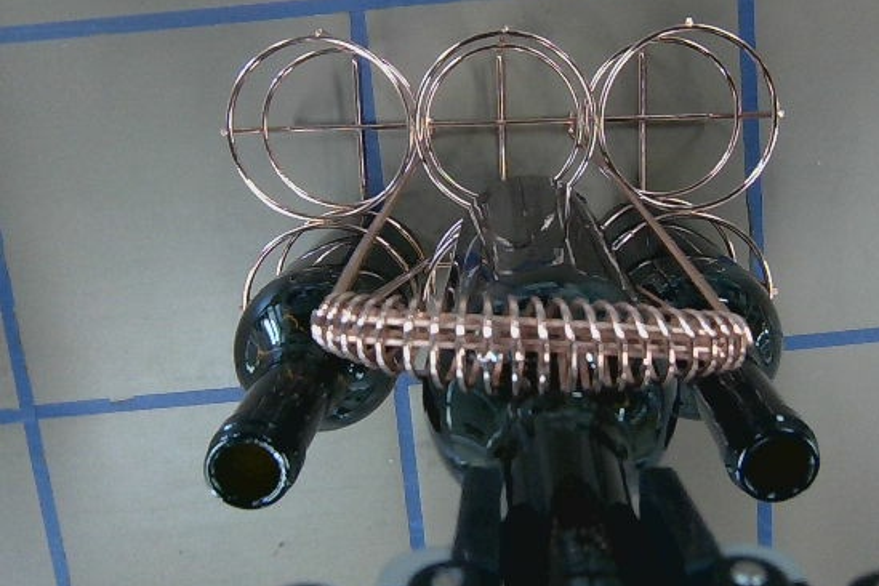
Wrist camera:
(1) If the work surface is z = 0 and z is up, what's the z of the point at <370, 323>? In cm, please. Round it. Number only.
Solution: 32
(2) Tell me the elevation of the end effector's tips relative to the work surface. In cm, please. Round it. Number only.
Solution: 32
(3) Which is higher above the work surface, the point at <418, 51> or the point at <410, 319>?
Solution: point at <410, 319>
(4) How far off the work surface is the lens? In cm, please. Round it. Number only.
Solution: 47
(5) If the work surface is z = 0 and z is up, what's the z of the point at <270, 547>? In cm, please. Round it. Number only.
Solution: 0
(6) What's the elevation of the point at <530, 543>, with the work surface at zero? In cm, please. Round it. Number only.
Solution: 35
